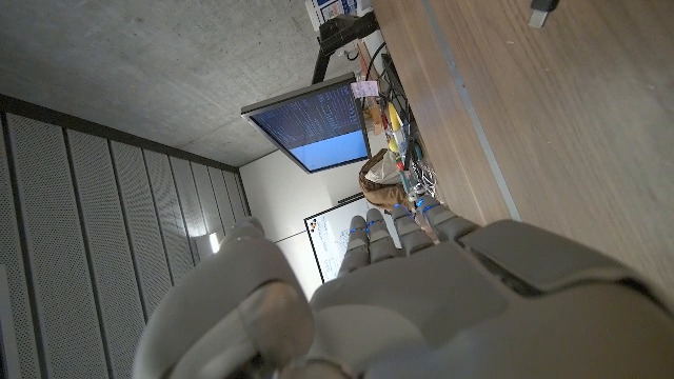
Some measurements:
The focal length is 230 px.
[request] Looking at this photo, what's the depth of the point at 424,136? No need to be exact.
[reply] About 53 centimeters.
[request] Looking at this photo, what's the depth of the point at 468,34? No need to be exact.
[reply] About 25 centimeters.
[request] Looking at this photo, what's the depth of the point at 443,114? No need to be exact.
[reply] About 38 centimeters.
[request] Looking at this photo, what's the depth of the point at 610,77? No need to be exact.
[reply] About 13 centimeters.
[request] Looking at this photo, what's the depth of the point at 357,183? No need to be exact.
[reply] About 239 centimeters.
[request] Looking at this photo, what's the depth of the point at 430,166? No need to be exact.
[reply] About 70 centimeters.
